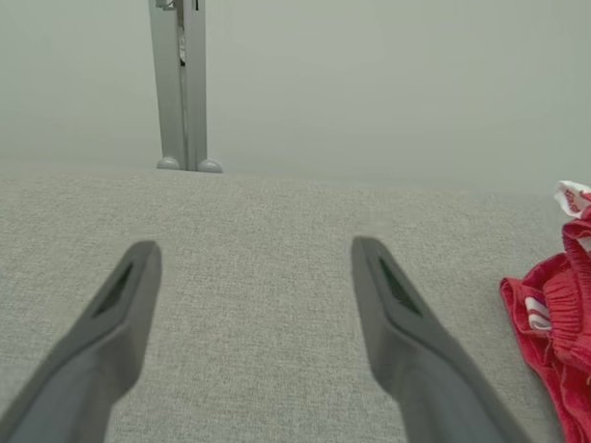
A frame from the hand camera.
How far is the spot at pixel (256, 439) from where the picture was taken (inches)?
Answer:
The spot at pixel (256, 439) has a depth from the camera of 8.9 inches.
Estimate depth: the spot at pixel (454, 426). I need it in inches.
Answer:
The spot at pixel (454, 426) is at a depth of 2.7 inches.
Estimate how far from the lens the spot at pixel (459, 289) is. I need it in inches.
Answer:
The z-distance from the camera to the spot at pixel (459, 289) is 13.2 inches.
For the spot at pixel (318, 320) and the spot at pixel (521, 246), whose distance to the camera is larger?
Answer:
Of the spot at pixel (318, 320) and the spot at pixel (521, 246), the camera is farther from the spot at pixel (521, 246).
Is the spot at pixel (301, 347) less than 16 inches from the camera? Yes or no?
Answer:
Yes
